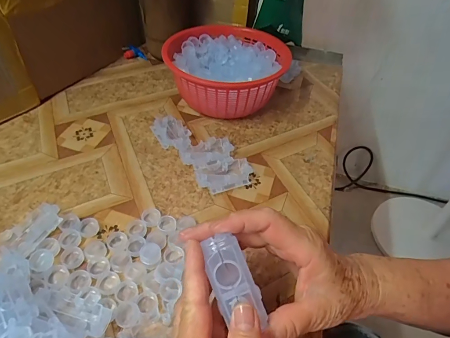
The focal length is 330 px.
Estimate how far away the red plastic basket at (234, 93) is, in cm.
51.2
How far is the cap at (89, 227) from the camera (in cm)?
34.5
